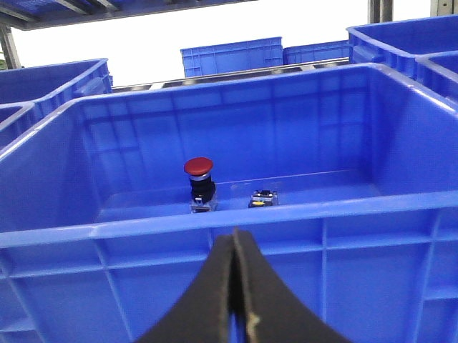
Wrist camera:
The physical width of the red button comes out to four centimetres.
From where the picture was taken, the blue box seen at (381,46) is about fifty-six centimetres away.
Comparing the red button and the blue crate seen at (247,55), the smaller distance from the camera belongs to the red button.
